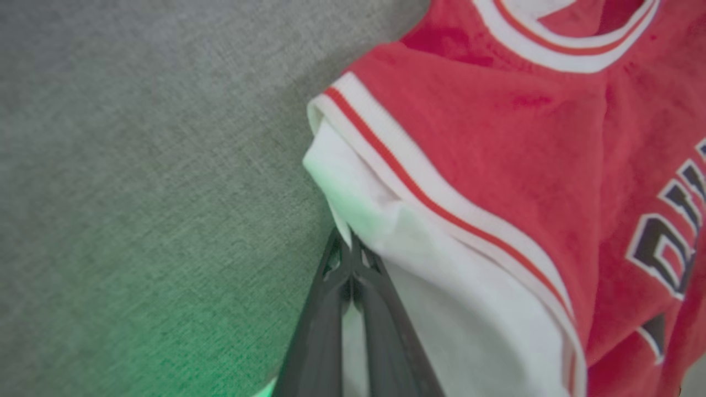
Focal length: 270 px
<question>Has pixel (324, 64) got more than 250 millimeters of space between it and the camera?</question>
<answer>No</answer>
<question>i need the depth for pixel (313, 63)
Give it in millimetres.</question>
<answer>109 millimeters</answer>
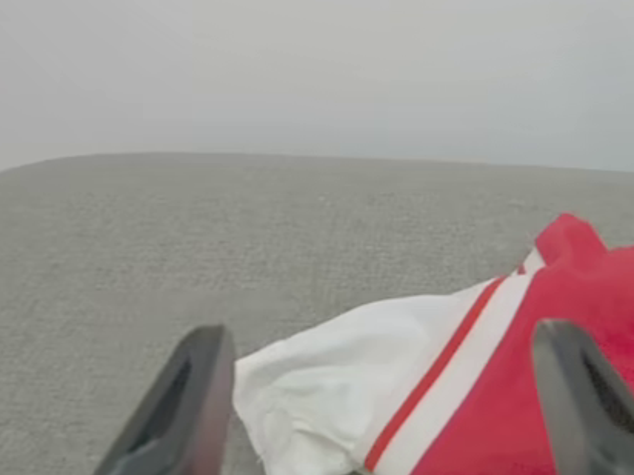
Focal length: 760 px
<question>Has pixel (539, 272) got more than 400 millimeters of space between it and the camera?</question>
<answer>No</answer>
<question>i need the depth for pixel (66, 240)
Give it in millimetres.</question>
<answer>402 millimeters</answer>
